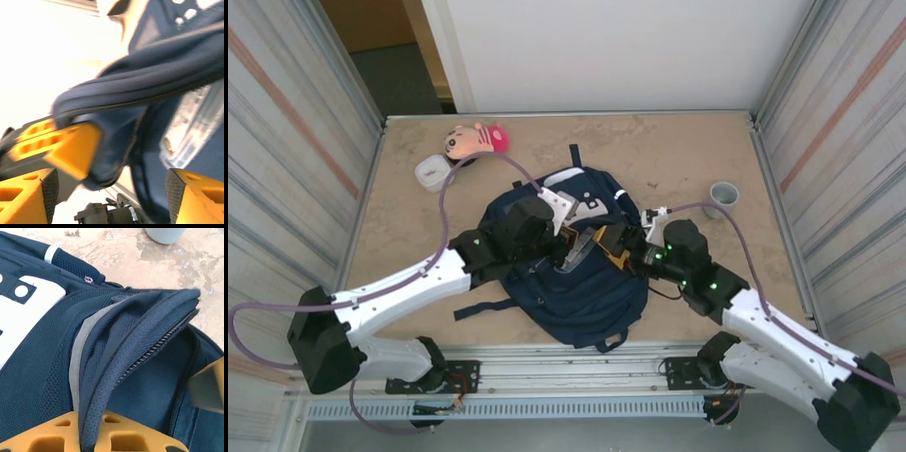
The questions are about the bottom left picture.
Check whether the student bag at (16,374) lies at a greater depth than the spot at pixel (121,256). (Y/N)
N
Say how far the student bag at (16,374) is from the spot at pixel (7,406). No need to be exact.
about 25 millimeters
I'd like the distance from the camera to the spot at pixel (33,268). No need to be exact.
about 245 millimeters
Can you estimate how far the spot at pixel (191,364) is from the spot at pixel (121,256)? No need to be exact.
about 277 millimeters
